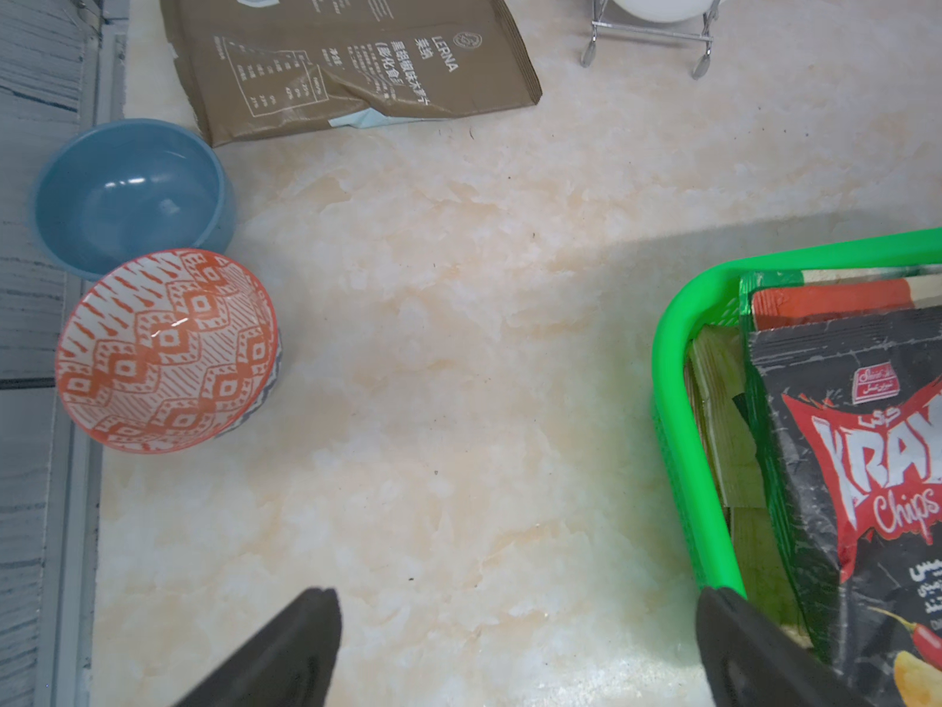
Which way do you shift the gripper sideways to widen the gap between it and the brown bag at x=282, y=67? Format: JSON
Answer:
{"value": "right"}
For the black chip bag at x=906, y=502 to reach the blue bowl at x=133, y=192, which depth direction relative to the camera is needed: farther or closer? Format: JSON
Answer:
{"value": "farther"}
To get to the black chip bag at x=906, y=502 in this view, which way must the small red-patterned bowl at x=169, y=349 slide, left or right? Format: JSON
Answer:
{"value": "right"}
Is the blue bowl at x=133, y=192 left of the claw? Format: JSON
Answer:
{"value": true}
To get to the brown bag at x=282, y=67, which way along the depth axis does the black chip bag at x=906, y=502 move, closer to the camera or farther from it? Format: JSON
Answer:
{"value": "farther"}
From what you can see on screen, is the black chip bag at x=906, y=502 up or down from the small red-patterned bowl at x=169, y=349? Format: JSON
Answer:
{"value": "down"}
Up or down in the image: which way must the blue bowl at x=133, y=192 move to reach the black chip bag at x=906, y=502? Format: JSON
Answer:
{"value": "down"}
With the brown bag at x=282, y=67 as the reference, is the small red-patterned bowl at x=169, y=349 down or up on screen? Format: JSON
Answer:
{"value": "down"}
